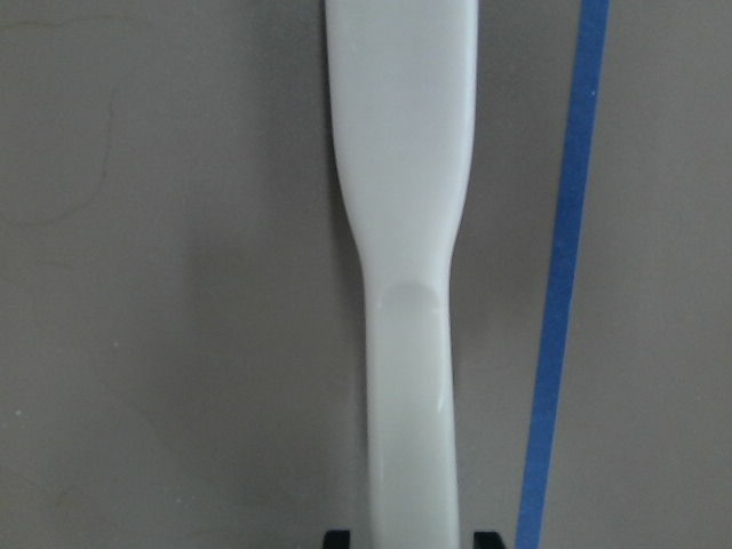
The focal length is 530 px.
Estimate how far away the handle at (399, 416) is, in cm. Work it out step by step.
True size ≈ 2.9 cm
Opposite edges: (367, 418), (453, 415)
Size in the image = √((453 − 367)² + (418 − 415)²) = 86 px
Distance from the camera = focal length × true size / size in the image = 530 × 2.9 / 86 = 17.9 cm
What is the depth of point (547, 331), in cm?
20.4
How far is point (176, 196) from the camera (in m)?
0.191
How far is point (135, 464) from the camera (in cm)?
20.9
